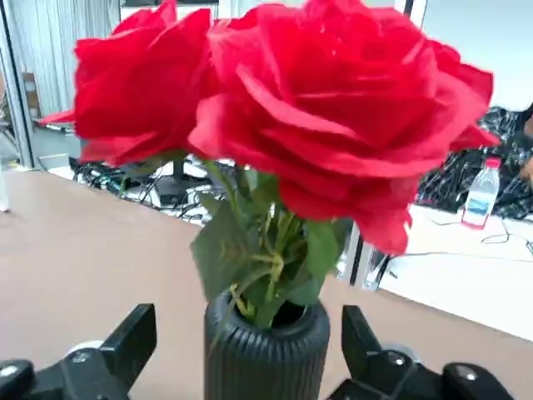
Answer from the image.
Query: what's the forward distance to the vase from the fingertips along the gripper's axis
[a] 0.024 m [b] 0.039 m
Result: [a] 0.024 m
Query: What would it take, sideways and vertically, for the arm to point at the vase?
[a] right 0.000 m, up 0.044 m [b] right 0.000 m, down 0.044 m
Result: [b] right 0.000 m, down 0.044 m
